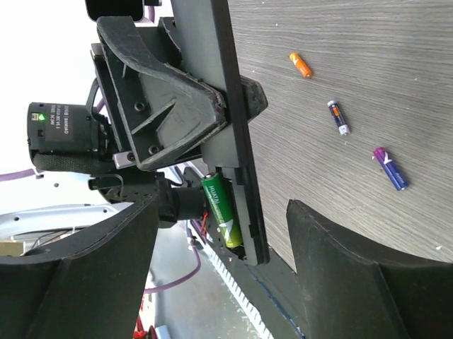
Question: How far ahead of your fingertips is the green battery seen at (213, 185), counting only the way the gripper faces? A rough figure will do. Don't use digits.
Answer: five millimetres

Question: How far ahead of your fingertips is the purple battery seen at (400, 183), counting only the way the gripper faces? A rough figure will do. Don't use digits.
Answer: sixty-five millimetres

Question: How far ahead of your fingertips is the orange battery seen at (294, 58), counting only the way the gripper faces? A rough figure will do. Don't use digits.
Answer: two hundred forty-nine millimetres

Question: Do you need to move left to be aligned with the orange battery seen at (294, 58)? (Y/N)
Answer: N

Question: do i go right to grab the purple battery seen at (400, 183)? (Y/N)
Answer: Y

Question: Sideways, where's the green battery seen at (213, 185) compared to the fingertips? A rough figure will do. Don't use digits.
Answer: left: five millimetres

